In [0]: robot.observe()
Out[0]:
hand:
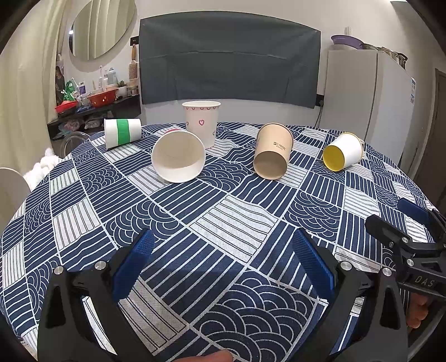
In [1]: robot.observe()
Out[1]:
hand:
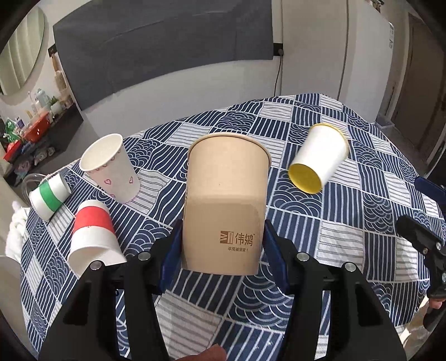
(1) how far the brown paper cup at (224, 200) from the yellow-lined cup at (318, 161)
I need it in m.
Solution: 0.151
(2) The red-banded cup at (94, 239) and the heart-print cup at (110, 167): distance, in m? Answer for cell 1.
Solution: 0.089
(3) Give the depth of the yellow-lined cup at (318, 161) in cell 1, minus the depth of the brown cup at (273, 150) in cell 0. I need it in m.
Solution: -0.036
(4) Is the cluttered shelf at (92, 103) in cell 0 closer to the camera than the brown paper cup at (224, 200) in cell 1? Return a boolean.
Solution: false
